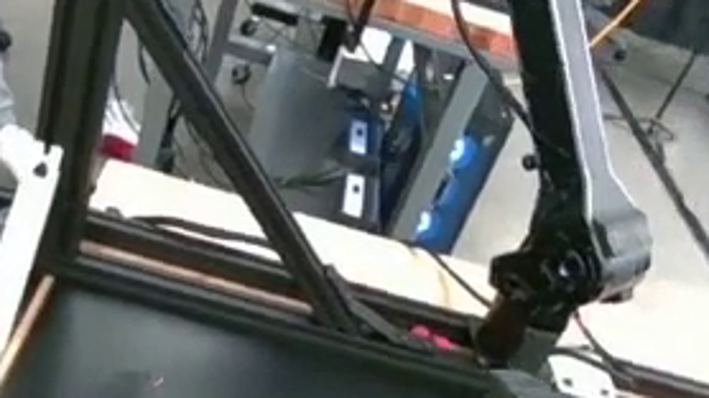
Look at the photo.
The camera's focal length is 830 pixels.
Estimate the true distance between the surface at <167, 327> and the surface at <330, 98>. [m] Number only. 2.06
Which one is more distant from the lens: the surface at <167, 327> or the surface at <429, 31>? surface at <429, 31>
What's the extra depth of the surface at <330, 98> beyond the surface at <452, 205>? [m] Number only. 0.42
What depth does the camera see the surface at <238, 88> at? [m] Number only. 2.78
distance from camera to the surface at <320, 225>? [m] Number only. 0.75
